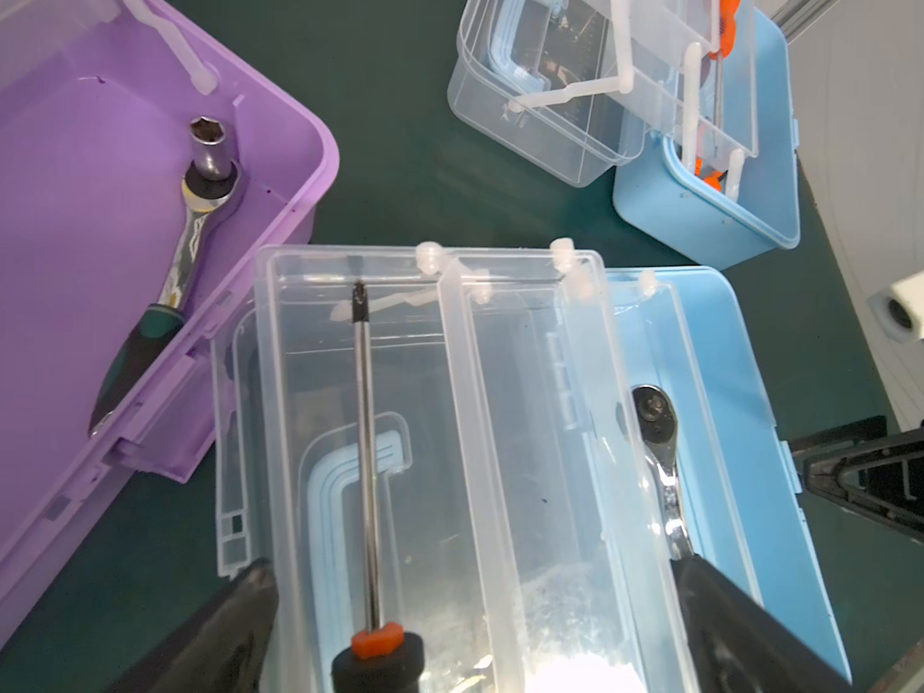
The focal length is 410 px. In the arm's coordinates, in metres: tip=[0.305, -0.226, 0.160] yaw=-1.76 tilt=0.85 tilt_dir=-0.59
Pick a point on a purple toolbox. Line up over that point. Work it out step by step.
Purple toolbox: pixel (50, 100)
Spot straight below the gripper: (369, 535)
Offset right in the image ≈ -0.178 m
Offset up in the image ≈ 0.202 m
Image right, in the arm's axes = (cos(yaw), sin(yaw)) = (cos(-1.76), sin(-1.76)) = (-0.188, -0.982)
Image up, in the arm's axes = (-sin(yaw), cos(yaw)) = (0.982, -0.188)
Move = offset right × image right + offset up × image up = -0.178 × (-0.188, -0.982) + 0.202 × (0.982, -0.188) = (0.232, 0.137) m
New position = tip + move = (0.305, -0.226) + (0.232, 0.137) = (0.537, -0.089) m
Distance to move = √(0.232² + 0.137²) = 0.269 m
Already lined up (within 0.02 m)? 0.269 ≥ 0.02, so no
